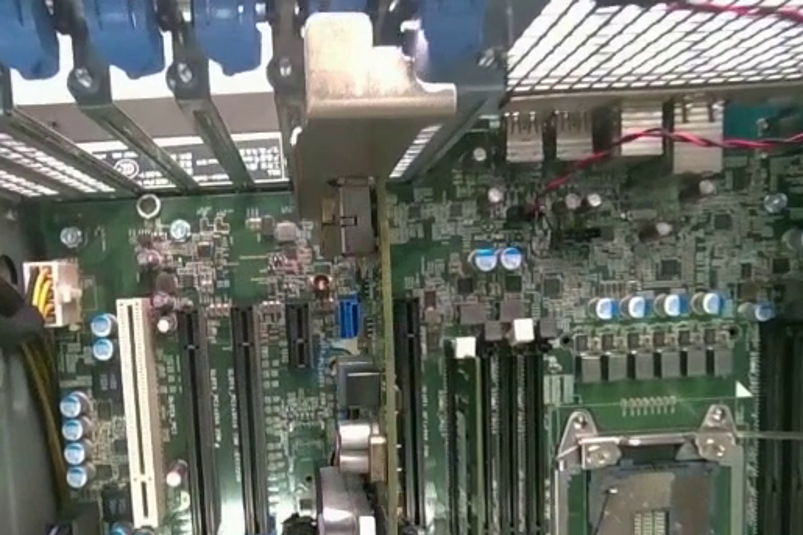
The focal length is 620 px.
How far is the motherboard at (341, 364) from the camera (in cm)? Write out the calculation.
Real size ≈ 27.5 cm
Edges: (58, 361), (759, 369)
Apparent size = sqrt((759 - 58)^2 + (369 - 361)^2) = 701 px
Distance = focal length * real size / apparent size = 620 * 27.5 / 701 = 24.3 cm
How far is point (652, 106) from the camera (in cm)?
20.3
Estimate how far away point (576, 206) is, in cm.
22.1
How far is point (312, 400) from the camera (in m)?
0.239
